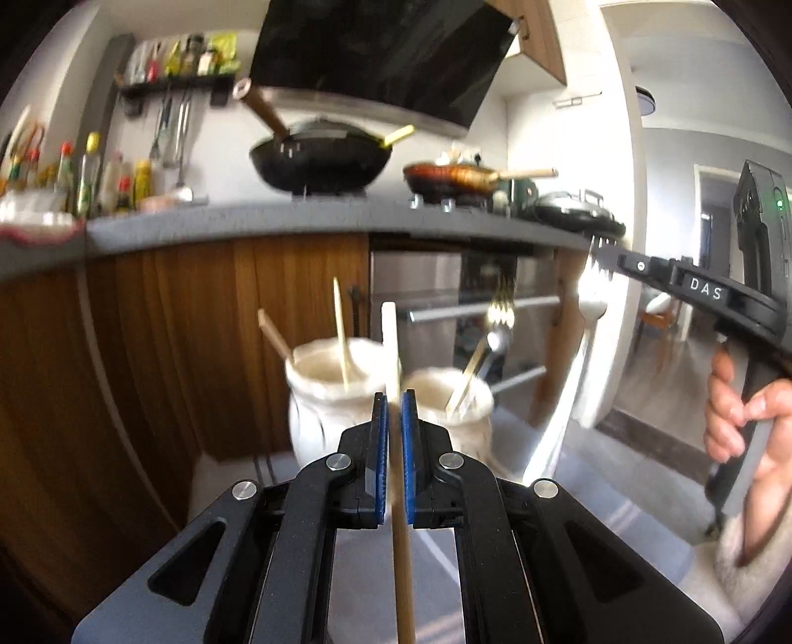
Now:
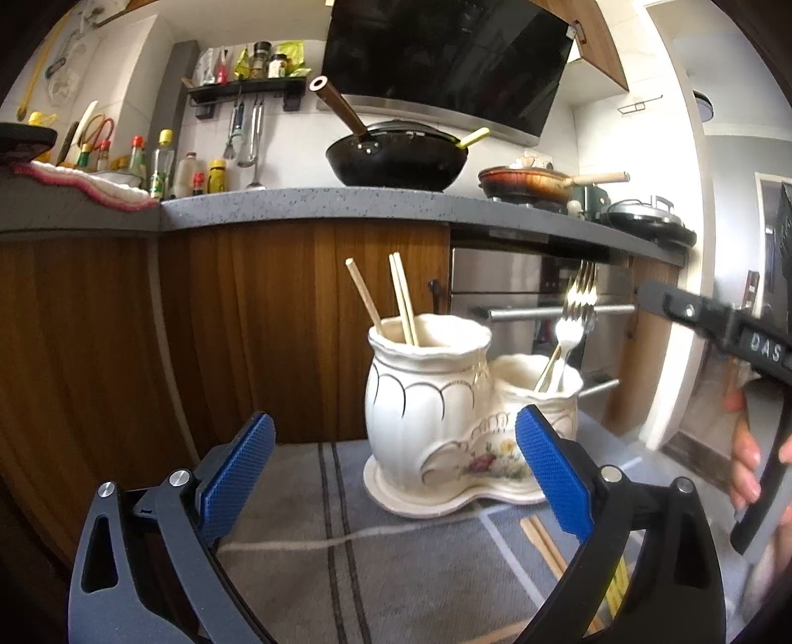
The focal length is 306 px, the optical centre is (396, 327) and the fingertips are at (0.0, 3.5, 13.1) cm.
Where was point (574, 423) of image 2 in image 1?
[487, 437]
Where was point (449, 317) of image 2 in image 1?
[360, 343]
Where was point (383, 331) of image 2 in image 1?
[297, 367]
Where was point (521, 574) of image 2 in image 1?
[452, 571]
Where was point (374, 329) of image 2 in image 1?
[289, 363]
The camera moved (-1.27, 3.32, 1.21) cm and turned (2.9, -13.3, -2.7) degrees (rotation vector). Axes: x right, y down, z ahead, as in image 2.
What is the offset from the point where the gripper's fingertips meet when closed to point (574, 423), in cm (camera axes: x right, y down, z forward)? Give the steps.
In image 1: (487, 437)
Lens distortion: too large to triangulate
Depth ≈ 19.7 cm
Right of the camera ≈ 13.6 cm
Down from the camera ≈ 7.3 cm
From the fingertips = (right, down, depth) - fingertips = (13.6, 7.3, 19.7) - (0.0, 3.5, 13.1) = (13.6, 3.8, 6.6) cm
Would the fingertips close on that exact spot? no
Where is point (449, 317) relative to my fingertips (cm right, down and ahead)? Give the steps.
In image 1: (360, 343)
Lens distortion: small
Corrected for the turn = (360, 343) rotated by (-2.9, 13.3, 2.7) degrees = (430, 359)
Disparity in y = 359 - 317 = 42 px
Pixels from centre = 359 - 327 = 32 px
Depth = (focal length · move down - pixels from centre · move ahead) / disparity = (306 · 3.32 - 32 · 1.21) / 42 = (1015.92 - 38.72) / 42 = 977.2 / 42 = 23.3 cm
Right of the camera = (x - centre x) · depth / focal length = (449 - 396) · 23.3 / 306 = 4.0 cm
Down from the camera = (y - centre y) · depth / focal length = (317 - 327) · 23.3 / 306 = -0.8 cm
From the fingertips = (right, down, depth) - fingertips = (4.0, -0.8, 23.3) - (0.0, 3.5, 13.1) = (4.0, -4.3, 10.2) cm
Would the fingertips close on that exact spot? no
